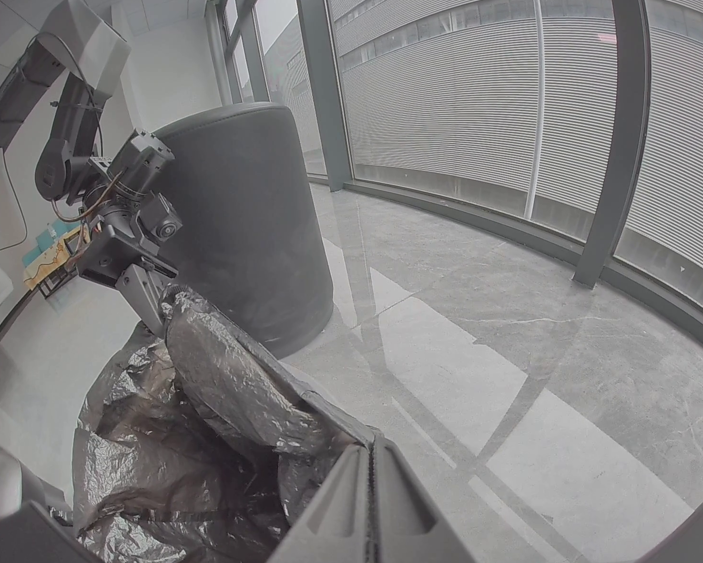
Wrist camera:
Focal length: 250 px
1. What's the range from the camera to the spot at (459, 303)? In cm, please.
51.2cm.
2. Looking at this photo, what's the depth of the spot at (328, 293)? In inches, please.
20.9in.
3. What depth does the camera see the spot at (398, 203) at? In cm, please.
113.3cm.
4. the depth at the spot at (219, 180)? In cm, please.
29.0cm.
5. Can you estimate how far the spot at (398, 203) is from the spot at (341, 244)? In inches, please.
17.3in.
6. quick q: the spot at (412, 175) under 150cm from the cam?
Yes.
